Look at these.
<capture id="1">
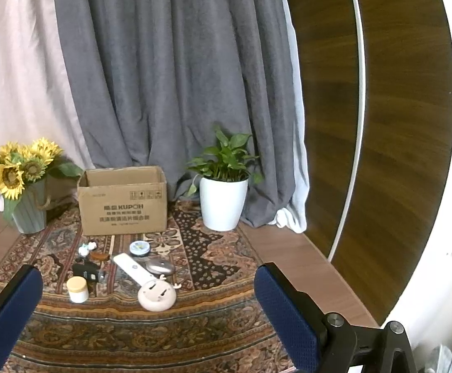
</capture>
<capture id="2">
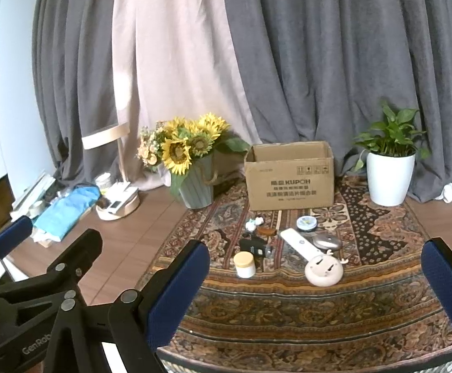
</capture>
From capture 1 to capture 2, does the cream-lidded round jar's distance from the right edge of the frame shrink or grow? shrink
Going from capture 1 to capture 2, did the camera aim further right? no
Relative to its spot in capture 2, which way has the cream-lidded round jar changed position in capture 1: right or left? left
